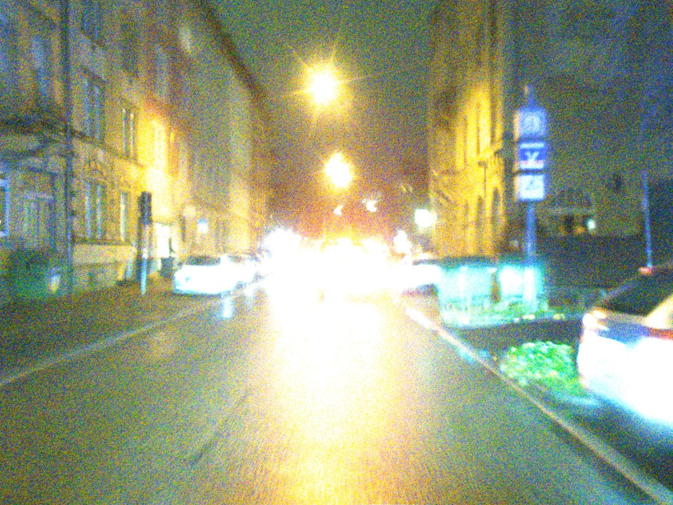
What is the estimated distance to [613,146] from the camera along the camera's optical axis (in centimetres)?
2559

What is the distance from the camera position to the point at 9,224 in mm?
19764

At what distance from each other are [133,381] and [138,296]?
51.6ft

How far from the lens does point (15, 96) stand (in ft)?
64.4

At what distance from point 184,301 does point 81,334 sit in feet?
34.5

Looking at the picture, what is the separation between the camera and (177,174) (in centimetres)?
3750

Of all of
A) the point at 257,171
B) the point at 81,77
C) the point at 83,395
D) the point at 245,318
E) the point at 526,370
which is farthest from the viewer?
the point at 257,171

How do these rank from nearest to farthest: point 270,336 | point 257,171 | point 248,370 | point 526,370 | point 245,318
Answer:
point 526,370 < point 248,370 < point 270,336 < point 245,318 < point 257,171

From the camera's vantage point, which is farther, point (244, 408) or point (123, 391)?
point (123, 391)

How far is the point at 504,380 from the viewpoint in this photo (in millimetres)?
8396

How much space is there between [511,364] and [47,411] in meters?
5.46

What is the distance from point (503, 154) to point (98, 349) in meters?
17.9

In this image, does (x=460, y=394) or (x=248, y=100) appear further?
(x=248, y=100)

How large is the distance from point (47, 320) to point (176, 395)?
30.2 feet

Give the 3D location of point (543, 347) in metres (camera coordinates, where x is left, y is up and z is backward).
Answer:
(-2.61, -1.14, -8.79)

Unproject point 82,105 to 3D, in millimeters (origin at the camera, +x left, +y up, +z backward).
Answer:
(8569, 4716, -24022)

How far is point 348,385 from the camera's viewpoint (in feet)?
27.1

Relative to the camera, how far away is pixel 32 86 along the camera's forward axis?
20.6 m

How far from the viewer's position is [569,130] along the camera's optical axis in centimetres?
2563

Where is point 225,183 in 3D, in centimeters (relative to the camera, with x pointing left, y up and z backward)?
(840, 499, -5391)

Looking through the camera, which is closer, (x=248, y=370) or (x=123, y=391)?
(x=123, y=391)

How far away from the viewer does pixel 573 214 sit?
25.9 m

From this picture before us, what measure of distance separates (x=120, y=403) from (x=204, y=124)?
4006cm
